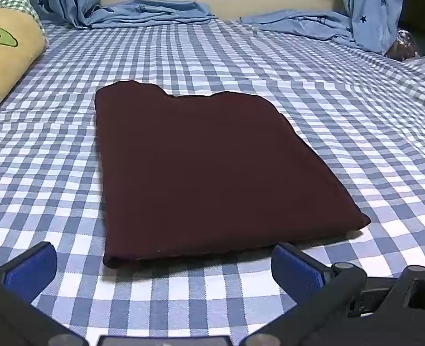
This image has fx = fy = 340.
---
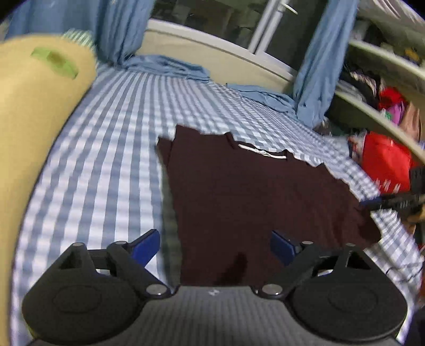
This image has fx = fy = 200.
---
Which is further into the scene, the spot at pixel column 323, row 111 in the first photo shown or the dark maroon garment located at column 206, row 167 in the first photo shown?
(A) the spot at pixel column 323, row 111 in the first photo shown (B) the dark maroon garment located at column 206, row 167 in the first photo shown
(A) the spot at pixel column 323, row 111 in the first photo shown
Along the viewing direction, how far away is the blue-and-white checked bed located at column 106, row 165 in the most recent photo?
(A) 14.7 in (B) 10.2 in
(B) 10.2 in
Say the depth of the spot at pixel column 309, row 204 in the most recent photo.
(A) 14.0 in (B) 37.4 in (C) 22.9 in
(A) 14.0 in
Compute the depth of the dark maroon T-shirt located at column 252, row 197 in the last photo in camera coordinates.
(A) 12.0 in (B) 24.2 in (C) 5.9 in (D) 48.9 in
(A) 12.0 in
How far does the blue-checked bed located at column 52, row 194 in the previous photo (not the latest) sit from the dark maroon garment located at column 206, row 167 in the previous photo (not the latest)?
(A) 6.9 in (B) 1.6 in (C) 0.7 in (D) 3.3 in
(A) 6.9 in
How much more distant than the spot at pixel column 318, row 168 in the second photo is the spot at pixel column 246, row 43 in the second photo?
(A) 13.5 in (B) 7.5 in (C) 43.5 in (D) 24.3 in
(D) 24.3 in
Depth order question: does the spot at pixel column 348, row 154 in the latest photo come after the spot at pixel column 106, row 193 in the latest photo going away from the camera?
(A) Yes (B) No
(A) Yes
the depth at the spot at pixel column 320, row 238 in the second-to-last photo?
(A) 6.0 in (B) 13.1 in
(B) 13.1 in
